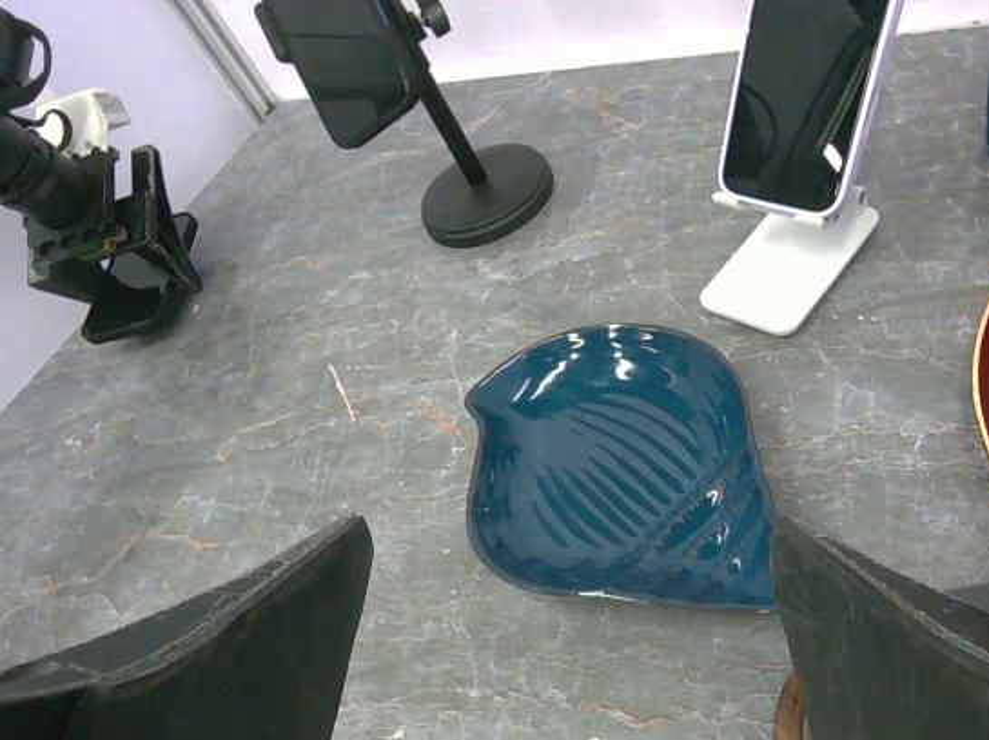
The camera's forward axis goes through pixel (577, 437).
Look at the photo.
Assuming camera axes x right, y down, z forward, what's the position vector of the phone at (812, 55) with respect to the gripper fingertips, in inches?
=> 4.6, -8.2, 7.7
